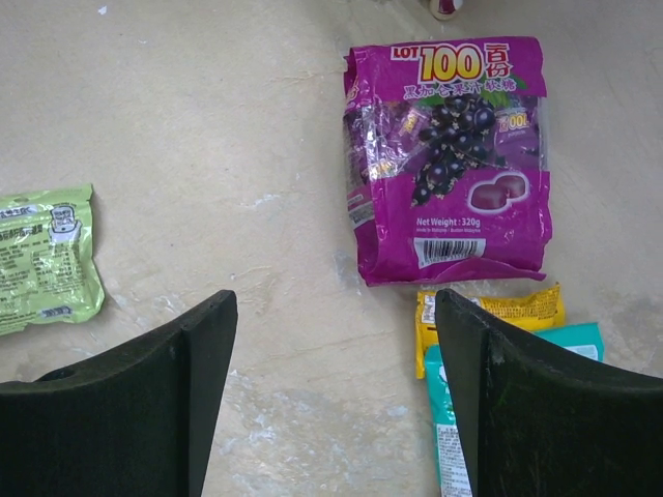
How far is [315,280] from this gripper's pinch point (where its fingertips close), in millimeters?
159

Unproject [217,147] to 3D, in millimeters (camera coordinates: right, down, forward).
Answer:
(-92, -80, 306)

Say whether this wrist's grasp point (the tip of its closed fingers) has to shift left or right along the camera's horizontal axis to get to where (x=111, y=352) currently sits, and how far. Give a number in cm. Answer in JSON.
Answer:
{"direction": "left", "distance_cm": 5.0}

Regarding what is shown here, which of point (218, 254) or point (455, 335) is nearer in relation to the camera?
point (455, 335)

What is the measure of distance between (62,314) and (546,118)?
35.9 cm

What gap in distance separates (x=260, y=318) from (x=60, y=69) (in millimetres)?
237

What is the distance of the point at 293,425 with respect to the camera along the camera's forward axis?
0.986 ft

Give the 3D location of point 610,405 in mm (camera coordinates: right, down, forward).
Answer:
(36, 20, 54)

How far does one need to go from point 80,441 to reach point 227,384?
0.251 meters

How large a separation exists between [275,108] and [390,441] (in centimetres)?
26.9

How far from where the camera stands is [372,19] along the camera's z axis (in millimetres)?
322

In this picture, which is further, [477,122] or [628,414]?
[477,122]

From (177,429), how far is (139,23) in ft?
1.060

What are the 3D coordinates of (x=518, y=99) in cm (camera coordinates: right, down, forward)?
(11.7, -10.1, 26.3)

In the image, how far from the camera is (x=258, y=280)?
0.304 meters

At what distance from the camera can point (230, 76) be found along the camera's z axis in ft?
1.017

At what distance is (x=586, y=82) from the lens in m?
0.336

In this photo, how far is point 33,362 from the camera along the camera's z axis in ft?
0.941

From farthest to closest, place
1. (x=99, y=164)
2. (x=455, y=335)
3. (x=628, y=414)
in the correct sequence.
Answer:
(x=99, y=164) > (x=455, y=335) > (x=628, y=414)

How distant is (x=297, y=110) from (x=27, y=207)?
205 millimetres

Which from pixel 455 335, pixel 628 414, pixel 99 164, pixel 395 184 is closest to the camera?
pixel 628 414

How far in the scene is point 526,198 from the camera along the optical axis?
10.42 inches

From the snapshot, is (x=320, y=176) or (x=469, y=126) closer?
(x=469, y=126)

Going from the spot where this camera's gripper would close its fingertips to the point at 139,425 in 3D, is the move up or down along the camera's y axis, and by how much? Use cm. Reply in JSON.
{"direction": "down", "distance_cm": 1.7}

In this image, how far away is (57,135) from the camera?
296mm

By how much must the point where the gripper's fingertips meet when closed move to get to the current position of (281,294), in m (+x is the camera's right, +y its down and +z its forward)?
(-0.042, 0.015, 0.155)

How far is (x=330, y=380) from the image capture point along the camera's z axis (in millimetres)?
305
